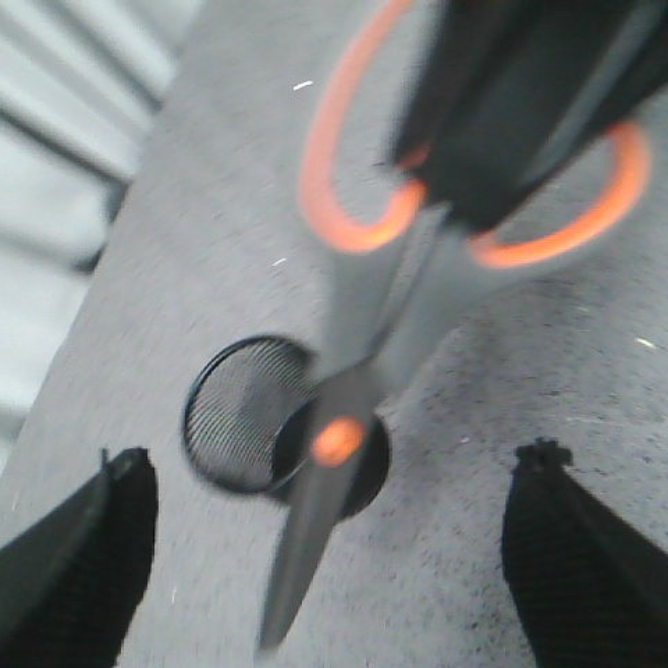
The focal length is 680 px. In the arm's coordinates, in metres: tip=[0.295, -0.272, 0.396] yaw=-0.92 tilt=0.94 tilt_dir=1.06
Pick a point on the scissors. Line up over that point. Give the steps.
Scissors: pixel (377, 341)
Spot straight below the gripper: (581, 614)
Offset right in the image ≈ -0.010 m
Offset up in the image ≈ 0.050 m
Image right, in the arm's axes = (cos(yaw), sin(yaw)) = (cos(-0.92), sin(-0.92)) = (0.606, -0.796)
Image up, in the arm's axes = (-sin(yaw), cos(yaw)) = (0.796, 0.606)
Move = offset right × image right + offset up × image up = -0.010 × (0.606, -0.796) + 0.050 × (0.796, 0.606) = (0.034, 0.038) m
New position = tip + move = (0.295, -0.272) + (0.034, 0.038) = (0.329, -0.234) m
Length of the move = √(0.034² + 0.038²) = 0.051 m
Already lined up (within 0.02 m)? 0.051 ≥ 0.02, so no
